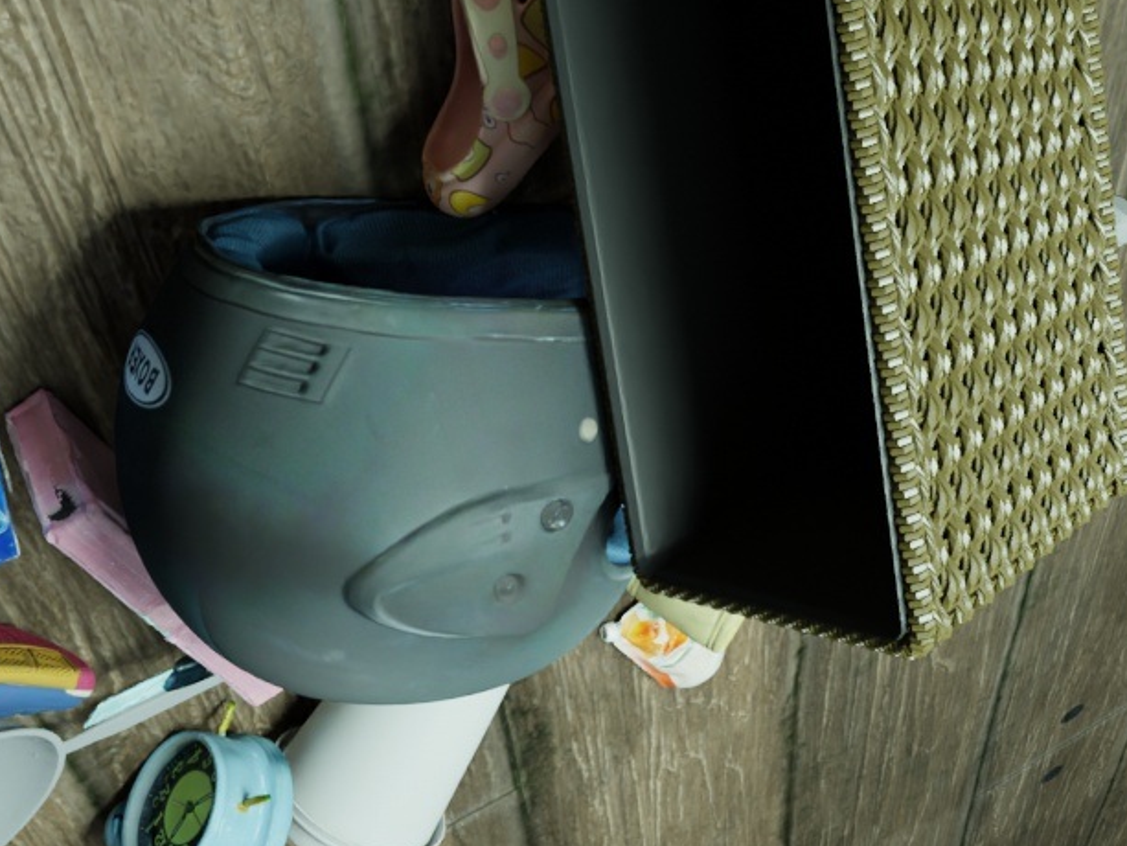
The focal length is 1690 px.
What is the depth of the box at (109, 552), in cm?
92.0
